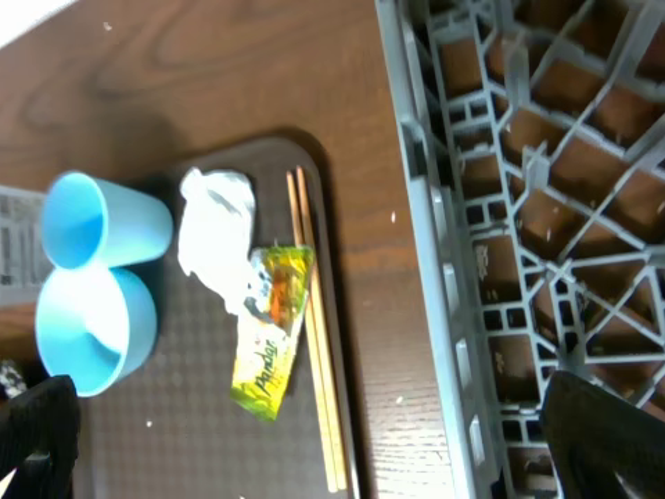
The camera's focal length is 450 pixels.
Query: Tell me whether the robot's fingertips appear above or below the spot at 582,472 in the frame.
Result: above
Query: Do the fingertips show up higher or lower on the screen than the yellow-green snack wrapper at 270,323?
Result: lower
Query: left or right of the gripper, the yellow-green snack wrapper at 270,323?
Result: left
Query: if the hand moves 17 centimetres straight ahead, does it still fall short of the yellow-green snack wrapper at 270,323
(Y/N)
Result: Y
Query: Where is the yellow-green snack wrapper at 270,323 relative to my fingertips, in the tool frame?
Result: 3.4 centimetres left; 12.1 centimetres down; 21.2 centimetres forward
